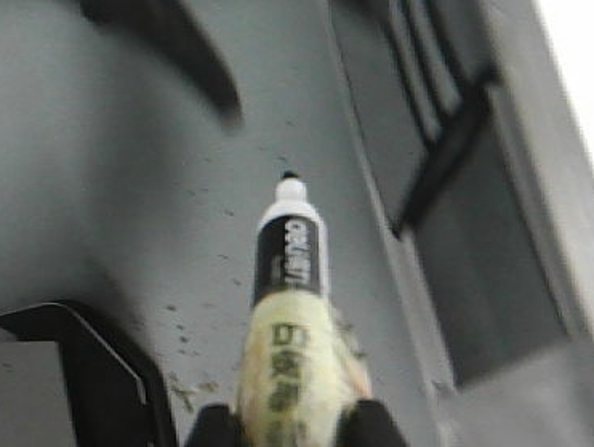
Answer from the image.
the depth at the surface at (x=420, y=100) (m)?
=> I'd estimate 0.511 metres.
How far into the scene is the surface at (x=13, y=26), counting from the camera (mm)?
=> It's roughly 1231 millimetres from the lens.
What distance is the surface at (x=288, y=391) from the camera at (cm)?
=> About 11.6 centimetres from the camera.
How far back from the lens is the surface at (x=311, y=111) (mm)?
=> That's 1187 millimetres.
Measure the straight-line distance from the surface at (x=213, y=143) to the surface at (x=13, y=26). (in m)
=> Around 0.371 metres, point to point.
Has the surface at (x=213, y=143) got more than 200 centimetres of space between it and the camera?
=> no
